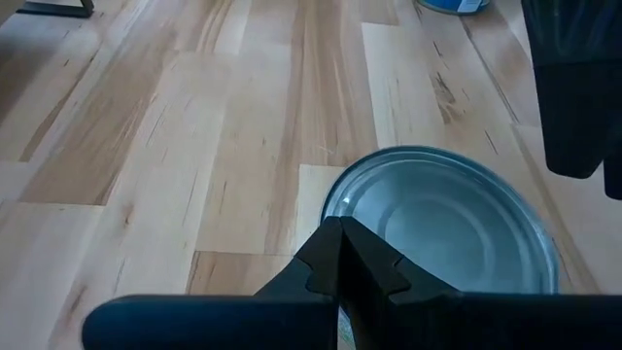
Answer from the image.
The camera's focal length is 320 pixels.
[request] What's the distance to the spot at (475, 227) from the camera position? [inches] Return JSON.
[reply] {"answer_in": 4.8}
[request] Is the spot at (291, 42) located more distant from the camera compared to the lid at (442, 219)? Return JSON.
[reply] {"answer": true}
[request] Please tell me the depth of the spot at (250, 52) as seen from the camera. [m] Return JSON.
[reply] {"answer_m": 0.313}
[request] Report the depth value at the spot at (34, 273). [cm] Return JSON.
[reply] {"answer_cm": 18.8}
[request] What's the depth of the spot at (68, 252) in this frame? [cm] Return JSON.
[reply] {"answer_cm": 19.6}
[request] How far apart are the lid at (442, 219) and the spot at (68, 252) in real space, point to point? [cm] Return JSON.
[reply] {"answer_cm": 22.0}
